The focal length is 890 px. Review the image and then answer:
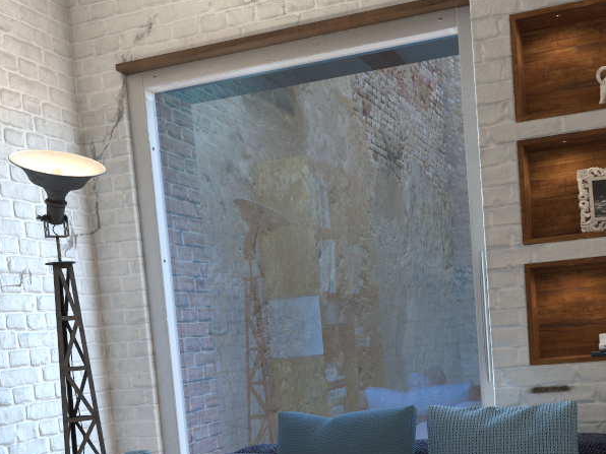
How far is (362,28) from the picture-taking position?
3798mm

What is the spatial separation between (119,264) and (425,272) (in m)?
1.40

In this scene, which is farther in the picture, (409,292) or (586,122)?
(409,292)

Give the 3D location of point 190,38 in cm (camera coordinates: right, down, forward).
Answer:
(-47, -78, 404)

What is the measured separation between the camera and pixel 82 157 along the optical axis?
344 centimetres

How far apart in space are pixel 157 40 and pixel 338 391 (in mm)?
1703

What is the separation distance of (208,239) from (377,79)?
100 cm

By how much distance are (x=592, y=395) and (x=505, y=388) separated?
1.02 feet

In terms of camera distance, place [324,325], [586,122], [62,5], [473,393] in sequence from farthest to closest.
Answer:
[62,5] → [324,325] → [473,393] → [586,122]

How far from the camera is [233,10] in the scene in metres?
3.98

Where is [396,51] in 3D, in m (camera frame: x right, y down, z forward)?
(0.38, -0.69, 3.80)

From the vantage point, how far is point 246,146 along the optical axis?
4018 mm

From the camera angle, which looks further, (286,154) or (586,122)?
(286,154)

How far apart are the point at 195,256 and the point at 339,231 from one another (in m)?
0.69

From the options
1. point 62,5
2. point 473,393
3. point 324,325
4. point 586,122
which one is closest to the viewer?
point 586,122

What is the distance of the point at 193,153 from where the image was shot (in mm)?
4108

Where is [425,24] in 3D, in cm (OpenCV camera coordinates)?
(48, -77, 370)

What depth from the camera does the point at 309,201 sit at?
3.89 m

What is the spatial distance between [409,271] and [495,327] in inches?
21.1

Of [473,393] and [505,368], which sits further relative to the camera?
[473,393]

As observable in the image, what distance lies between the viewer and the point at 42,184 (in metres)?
3.22

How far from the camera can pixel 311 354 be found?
3.83m

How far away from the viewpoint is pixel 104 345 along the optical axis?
4.10m
